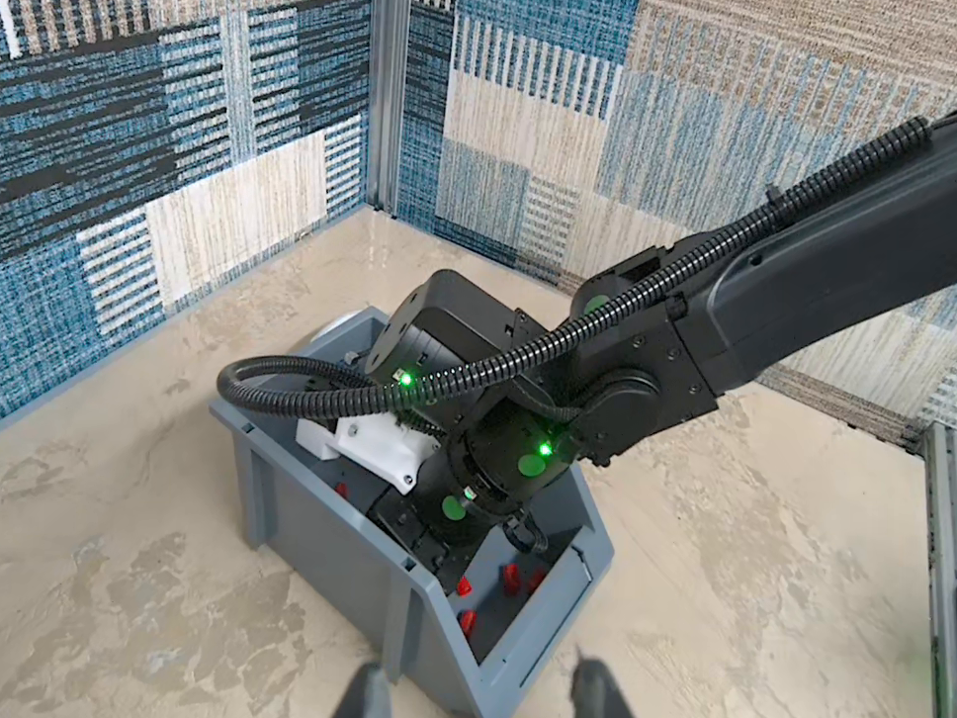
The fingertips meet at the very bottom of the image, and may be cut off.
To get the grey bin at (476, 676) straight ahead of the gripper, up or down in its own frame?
Down
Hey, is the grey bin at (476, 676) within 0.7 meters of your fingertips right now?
Yep
